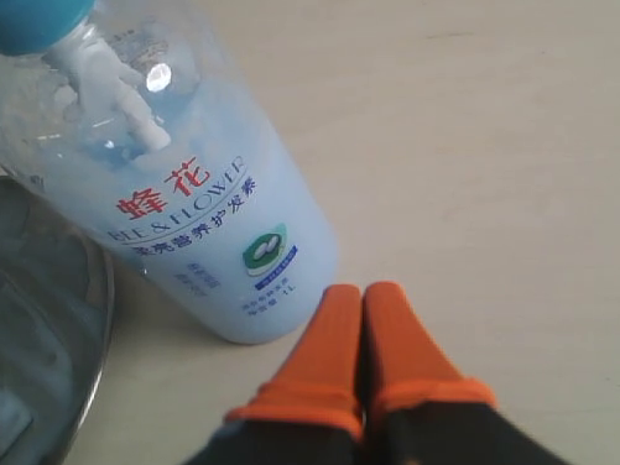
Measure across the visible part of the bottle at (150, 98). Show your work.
Physical size ≈ 8.3 cm
Edges: (62, 215), (208, 24)
Size in the image = √((208 − 62)² + (215 − 24)²) = 240 px
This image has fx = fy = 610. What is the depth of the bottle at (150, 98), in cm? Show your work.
Distance = focal length × physical size / size in the image = 610 × 8.3 / 240 = 21.1 cm
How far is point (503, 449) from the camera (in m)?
0.07
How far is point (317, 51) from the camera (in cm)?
43.9
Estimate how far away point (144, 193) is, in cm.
20.4
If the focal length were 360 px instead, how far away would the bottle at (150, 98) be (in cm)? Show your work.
Distance = focal length × physical size / size in the image = 360 × 8.3 / 240 = 12.5 cm
